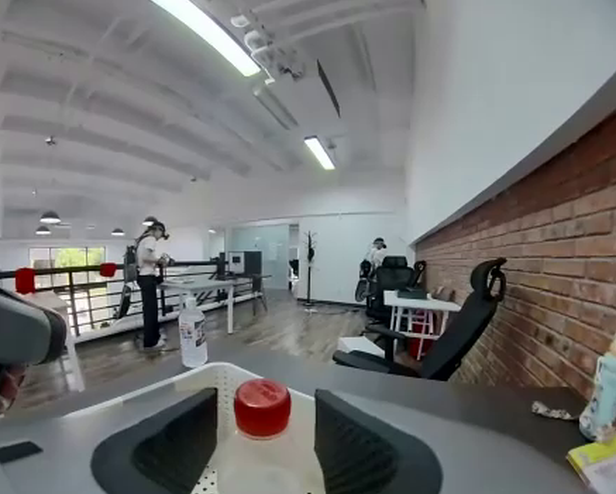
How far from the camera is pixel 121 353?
1.61 metres

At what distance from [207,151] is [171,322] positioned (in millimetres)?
3812

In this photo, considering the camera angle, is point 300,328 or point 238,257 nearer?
point 300,328

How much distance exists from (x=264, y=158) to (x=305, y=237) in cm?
208.5

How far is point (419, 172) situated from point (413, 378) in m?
2.97

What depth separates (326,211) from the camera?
5.19m

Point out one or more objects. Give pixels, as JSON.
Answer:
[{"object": "bottle", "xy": [261, 491]}]

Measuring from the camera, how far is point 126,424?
0.436 ft

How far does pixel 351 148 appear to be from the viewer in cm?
415.7

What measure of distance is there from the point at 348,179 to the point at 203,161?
3.62m

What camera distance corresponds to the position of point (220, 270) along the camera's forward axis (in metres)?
4.72

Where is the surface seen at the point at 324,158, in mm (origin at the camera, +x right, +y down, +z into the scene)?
(333, -1587, 3858)

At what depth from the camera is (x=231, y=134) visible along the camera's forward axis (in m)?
3.73

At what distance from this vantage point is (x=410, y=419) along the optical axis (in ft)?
1.09

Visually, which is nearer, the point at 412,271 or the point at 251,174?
the point at 412,271

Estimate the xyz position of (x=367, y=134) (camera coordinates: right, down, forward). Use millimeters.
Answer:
(1051, -1924, 3603)

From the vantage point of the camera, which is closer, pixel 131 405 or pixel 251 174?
pixel 131 405

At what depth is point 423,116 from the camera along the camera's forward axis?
83.77 inches
